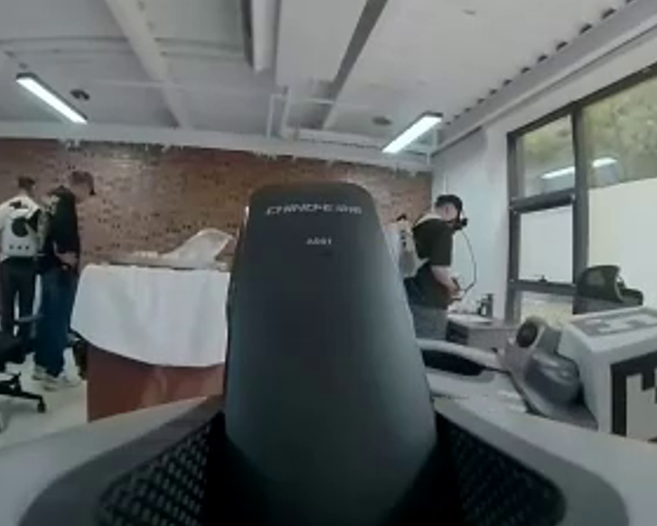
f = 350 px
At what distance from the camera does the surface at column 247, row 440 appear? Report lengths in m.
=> Estimated at 0.099 meters.
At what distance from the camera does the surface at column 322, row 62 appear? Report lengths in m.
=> Estimated at 2.340 meters.
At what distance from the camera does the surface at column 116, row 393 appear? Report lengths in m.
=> Estimated at 0.799 meters.
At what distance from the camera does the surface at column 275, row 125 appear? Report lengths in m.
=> Estimated at 3.873 meters.
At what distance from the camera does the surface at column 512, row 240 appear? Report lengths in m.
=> Estimated at 3.549 meters.
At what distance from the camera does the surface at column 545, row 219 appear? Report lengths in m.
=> Estimated at 3.141 meters.
